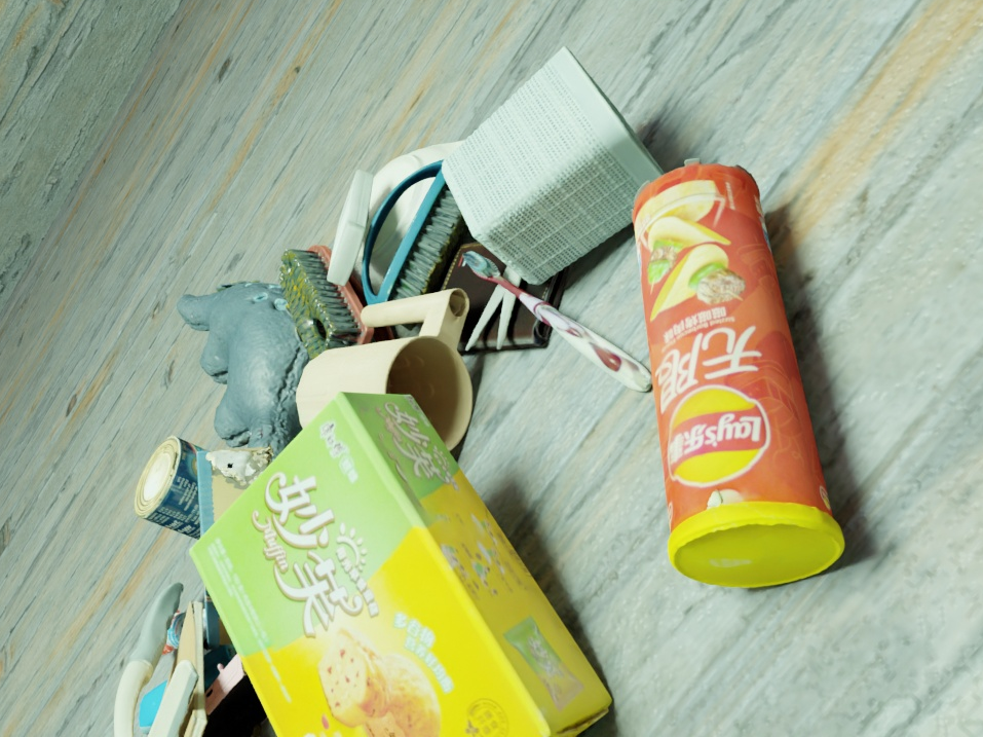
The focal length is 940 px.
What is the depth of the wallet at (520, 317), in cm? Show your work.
Edges: (441, 287), (564, 287)
Actual span ≈ 9.0 cm
Span in pixels = 564 - 441 = 123 px
Depth = focal length * actual span / span in pixels = 940 * 9.0 / 123 = 68.8 cm
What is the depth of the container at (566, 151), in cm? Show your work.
Edges: (471, 233), (620, 114)
Actual span ≈ 12.3 cm
Span in pixels = sqrt((620 - 471)^2 + (233 - 114)^2) = 191 px
Depth = focal length * actual span / span in pixels = 940 * 12.3 / 191 = 60.5 cm
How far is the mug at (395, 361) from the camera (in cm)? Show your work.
Edges: (296, 388), (473, 388)
Actual span ≈ 12.8 cm
Span in pixels = 473 - 296 = 177 px
Depth = focal length * actual span / span in pixels = 940 * 12.8 / 177 = 68.0 cm
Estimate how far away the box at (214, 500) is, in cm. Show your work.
Edges: (222, 450), (228, 644)
Actual span ≈ 14.7 cm
Span in pixels = sqrt((228 - 222)^2 + (644 - 450)^2) = 194 px
Depth = focal length * actual span / span in pixels = 940 * 14.7 / 194 = 71.2 cm
